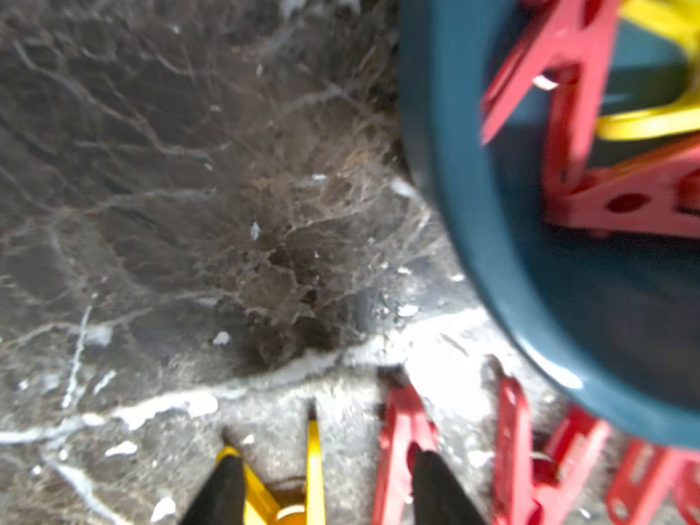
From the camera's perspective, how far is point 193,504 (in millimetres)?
78

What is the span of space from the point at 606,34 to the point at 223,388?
13.0 cm

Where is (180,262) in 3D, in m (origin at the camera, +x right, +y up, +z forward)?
(-0.047, 0.000, 0.112)

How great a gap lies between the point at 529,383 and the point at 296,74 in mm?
111

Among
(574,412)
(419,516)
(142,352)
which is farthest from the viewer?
(574,412)

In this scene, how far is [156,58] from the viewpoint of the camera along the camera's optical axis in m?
0.10

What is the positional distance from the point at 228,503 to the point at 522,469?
88mm

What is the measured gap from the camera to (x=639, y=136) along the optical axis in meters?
0.11

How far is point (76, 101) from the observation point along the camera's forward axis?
9.8 cm

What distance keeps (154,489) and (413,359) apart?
8.8 centimetres

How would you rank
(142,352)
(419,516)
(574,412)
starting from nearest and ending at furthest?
(419,516)
(142,352)
(574,412)

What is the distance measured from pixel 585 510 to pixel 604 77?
0.426ft

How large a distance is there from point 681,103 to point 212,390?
0.15 metres

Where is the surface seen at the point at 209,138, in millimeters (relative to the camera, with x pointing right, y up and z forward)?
(-37, 31, 105)

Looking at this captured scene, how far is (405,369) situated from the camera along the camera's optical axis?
12.9 centimetres

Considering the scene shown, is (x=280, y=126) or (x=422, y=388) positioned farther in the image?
(x=422, y=388)

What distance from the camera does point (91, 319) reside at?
0.11 metres

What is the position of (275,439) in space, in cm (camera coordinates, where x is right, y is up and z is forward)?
(-2.3, -5.0, 12.9)

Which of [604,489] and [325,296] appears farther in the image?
[604,489]

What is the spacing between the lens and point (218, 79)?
4.00 inches

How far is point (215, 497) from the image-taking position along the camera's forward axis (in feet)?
0.26

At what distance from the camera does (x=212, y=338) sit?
4.66 inches

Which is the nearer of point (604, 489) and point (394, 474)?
point (394, 474)
